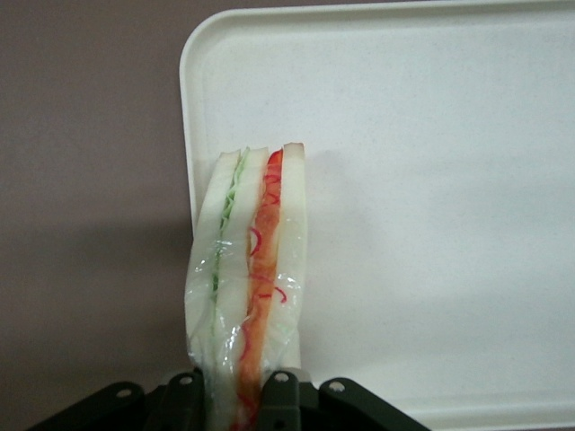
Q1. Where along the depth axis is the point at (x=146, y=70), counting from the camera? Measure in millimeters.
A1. Roughly 207 mm

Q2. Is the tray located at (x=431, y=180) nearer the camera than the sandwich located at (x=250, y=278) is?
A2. No

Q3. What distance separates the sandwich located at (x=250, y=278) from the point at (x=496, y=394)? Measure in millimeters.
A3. Roughly 205 mm

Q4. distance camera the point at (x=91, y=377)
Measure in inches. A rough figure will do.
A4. Roughly 9 in

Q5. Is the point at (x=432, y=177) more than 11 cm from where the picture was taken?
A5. Yes

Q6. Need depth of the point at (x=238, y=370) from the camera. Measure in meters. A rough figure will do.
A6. Roughly 0.12 m

